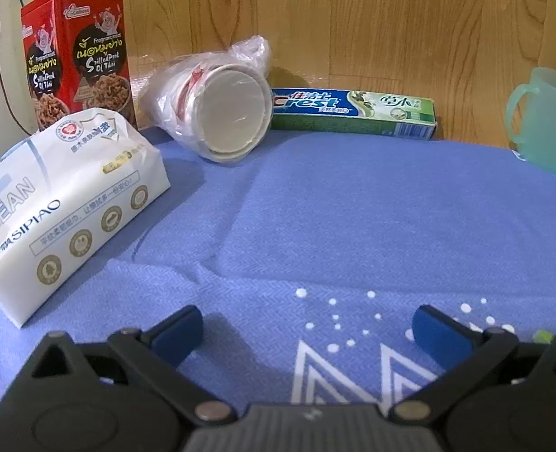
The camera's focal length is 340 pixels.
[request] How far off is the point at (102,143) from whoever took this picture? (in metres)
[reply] 0.190 m
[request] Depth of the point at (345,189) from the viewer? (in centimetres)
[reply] 23.5 cm
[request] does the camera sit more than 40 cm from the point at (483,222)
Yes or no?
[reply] no
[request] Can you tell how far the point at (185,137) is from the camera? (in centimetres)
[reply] 25.6 cm
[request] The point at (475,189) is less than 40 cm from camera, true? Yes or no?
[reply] yes
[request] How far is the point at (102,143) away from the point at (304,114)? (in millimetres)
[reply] 201 mm
